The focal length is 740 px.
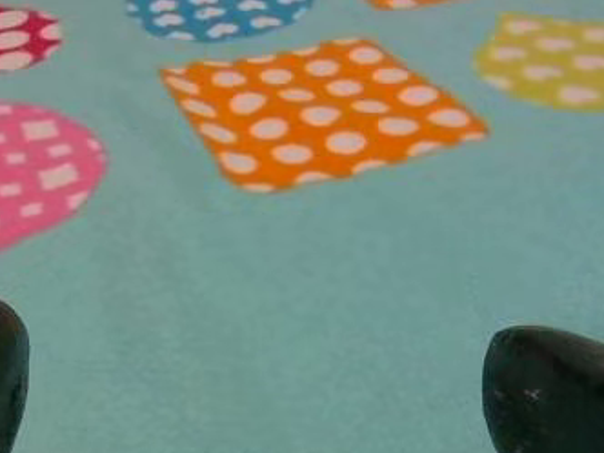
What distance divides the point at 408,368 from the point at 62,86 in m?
0.264

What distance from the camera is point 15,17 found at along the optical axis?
19.13 inches

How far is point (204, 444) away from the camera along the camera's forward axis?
0.712ft

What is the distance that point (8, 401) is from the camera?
90 millimetres

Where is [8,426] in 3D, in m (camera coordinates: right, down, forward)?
(-0.038, 0.026, 0.091)

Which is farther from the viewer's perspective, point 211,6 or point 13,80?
point 211,6

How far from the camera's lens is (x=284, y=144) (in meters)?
0.358

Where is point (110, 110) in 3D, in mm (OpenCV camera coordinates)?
(-100, -60, 385)

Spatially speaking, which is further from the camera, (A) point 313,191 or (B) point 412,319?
(A) point 313,191

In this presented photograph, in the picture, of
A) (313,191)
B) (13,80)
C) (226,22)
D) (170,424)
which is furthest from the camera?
(226,22)

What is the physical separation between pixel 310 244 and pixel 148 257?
0.064 metres

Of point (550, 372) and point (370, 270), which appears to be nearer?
point (550, 372)

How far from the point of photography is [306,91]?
1.324 ft

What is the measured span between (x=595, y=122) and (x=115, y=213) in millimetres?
230

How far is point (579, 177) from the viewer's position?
338mm

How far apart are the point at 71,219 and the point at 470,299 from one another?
0.537ft

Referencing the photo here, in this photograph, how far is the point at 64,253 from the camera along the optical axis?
0.948 feet

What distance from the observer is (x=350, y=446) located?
0.219 metres

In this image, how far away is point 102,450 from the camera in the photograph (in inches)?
8.42

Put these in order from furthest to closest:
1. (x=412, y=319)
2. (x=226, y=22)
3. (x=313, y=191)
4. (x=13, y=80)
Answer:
(x=226, y=22) > (x=13, y=80) > (x=313, y=191) > (x=412, y=319)

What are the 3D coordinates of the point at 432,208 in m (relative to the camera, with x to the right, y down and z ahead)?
(0.053, -0.007, 0.318)

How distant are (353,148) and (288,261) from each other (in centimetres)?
8.8
